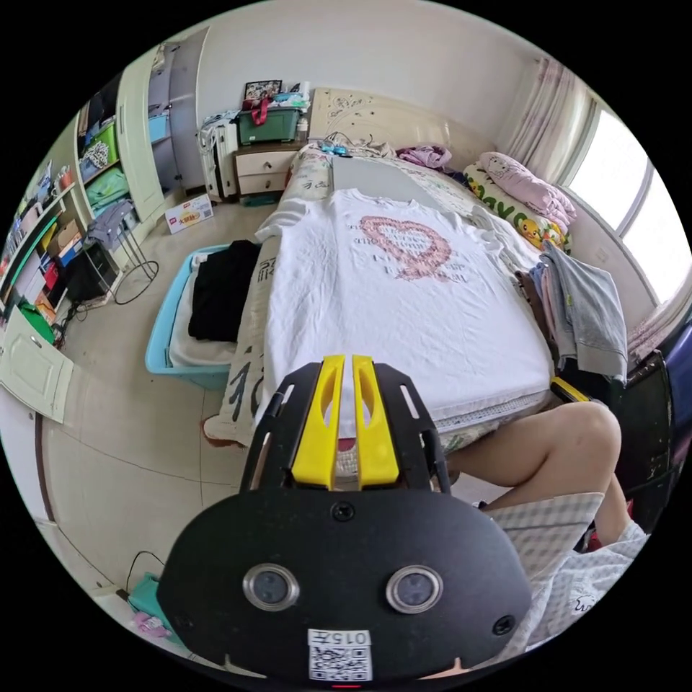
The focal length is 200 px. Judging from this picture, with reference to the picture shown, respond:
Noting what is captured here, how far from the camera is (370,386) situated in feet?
0.321

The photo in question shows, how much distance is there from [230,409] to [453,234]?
26.10 inches

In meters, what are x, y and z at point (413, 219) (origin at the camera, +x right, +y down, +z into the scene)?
(0.185, -0.375, 0.481)

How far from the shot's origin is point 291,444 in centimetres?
6.9

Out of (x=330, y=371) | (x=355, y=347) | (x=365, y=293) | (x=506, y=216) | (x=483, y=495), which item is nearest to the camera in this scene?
(x=330, y=371)

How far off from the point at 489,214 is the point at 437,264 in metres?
0.531

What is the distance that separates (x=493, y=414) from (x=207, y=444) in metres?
0.780

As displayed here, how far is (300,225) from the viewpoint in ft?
1.278

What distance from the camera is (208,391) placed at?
0.612 metres

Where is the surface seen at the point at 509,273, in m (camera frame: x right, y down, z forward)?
(0.498, -0.243, 0.474)

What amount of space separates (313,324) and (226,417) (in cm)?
16.2

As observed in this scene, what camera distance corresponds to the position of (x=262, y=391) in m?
0.201

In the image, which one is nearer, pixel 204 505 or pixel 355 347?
pixel 355 347

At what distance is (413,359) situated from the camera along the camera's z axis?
0.249m

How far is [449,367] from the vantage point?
0.828 feet

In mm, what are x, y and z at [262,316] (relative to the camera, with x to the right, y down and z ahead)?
(-122, -51, 269)

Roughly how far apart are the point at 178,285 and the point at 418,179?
4.209 ft

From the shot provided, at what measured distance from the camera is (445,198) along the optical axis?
742mm

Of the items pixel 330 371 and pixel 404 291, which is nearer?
pixel 330 371

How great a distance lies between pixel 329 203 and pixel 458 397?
55.2cm

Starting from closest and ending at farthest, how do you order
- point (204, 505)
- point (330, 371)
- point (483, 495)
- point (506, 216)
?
point (330, 371)
point (204, 505)
point (483, 495)
point (506, 216)

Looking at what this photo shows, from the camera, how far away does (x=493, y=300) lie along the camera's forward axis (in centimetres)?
35.3

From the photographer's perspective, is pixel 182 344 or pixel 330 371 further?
pixel 182 344
